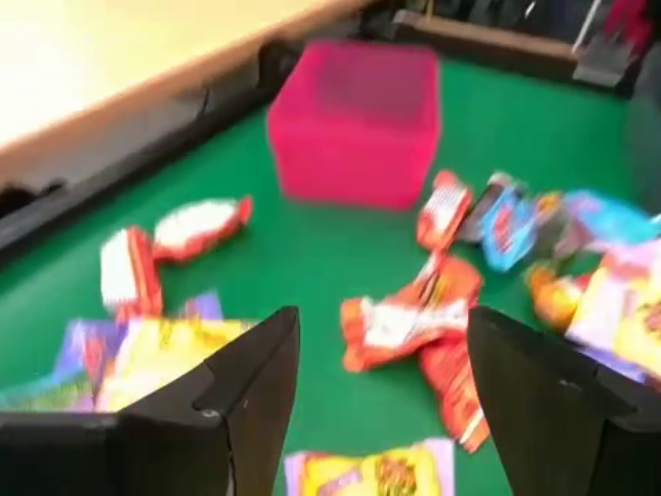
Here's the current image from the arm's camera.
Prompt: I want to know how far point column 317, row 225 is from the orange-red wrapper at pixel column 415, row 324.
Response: about 0.127m

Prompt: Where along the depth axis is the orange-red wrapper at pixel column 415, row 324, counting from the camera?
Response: about 0.240m

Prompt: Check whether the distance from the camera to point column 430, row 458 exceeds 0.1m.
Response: yes

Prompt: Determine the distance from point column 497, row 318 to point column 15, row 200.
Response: about 0.405m

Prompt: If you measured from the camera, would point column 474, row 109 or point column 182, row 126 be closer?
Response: point column 182, row 126

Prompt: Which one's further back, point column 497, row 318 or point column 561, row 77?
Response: point column 561, row 77

